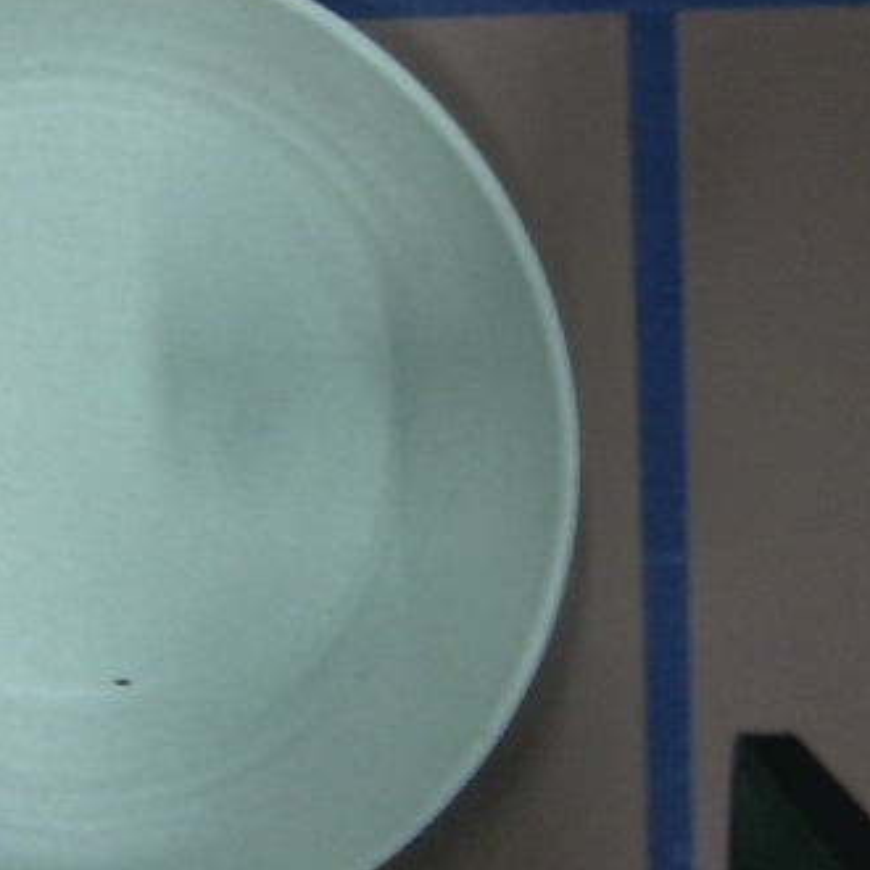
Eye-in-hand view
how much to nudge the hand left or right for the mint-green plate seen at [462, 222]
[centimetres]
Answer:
right: 2.7
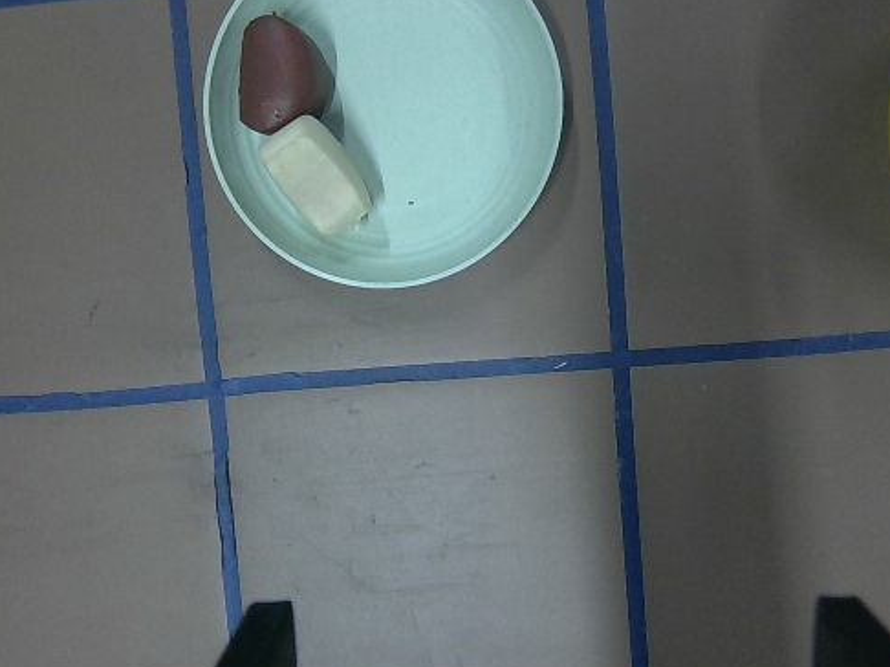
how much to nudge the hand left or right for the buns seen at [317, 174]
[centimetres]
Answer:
left: 10.1
